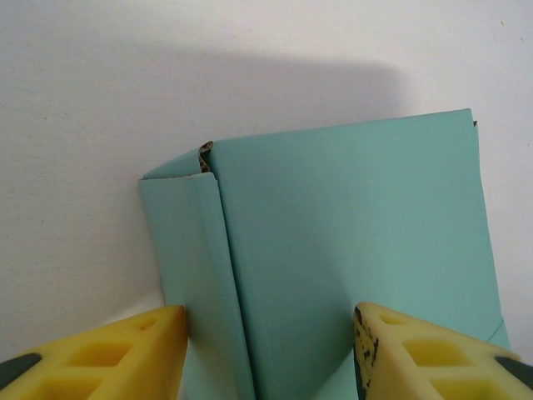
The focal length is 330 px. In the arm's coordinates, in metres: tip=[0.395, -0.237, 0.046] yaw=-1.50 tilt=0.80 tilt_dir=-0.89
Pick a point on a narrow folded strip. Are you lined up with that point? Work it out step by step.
Narrow folded strip: at (196, 267)
Going straight down, the gripper lands at: (270, 321)
Error right in the picture ≈ -0.022 m
Error up in the picture ≈ 0.019 m
Picture right, in the arm's axes = (cos(yaw), sin(yaw)) = (cos(-1.50), sin(-1.50)) = (0.071, -0.997)
Picture up, in the arm's axes = (-sin(yaw), cos(yaw)) = (0.997, 0.071)
Move = error right × picture right + error up × picture up = -0.022 × (0.071, -0.997) + 0.019 × (0.997, 0.071) = (0.017, 0.023) m
Target = tip + move = (0.395, -0.237) + (0.017, 0.023) = (0.412, -0.214) m
Distance to move = √(0.017² + 0.023²) = 0.029 m
Lined up (within 0.02 m)? 0.029 ≥ 0.02, so no
